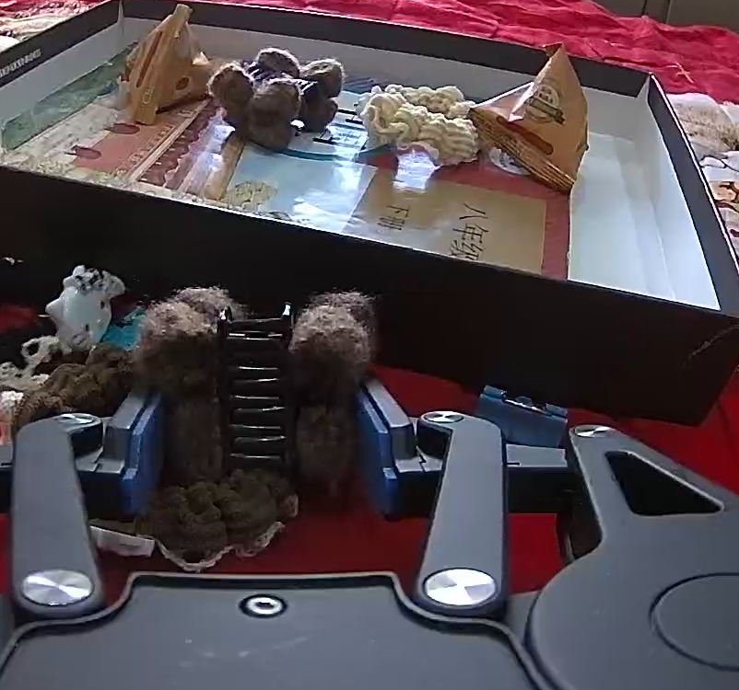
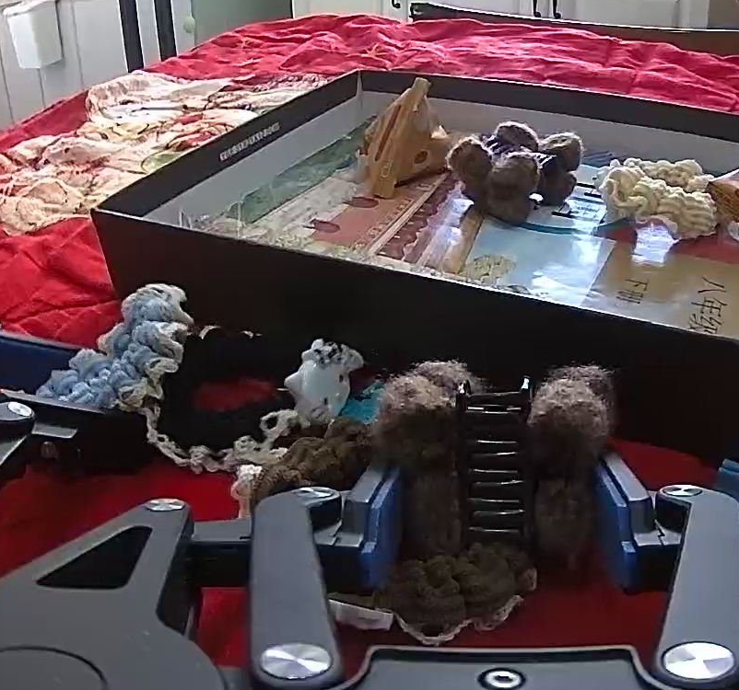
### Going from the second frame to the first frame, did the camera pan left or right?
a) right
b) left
a

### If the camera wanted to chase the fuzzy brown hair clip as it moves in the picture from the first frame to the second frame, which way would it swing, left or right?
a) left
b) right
b

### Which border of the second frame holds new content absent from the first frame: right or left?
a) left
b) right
a

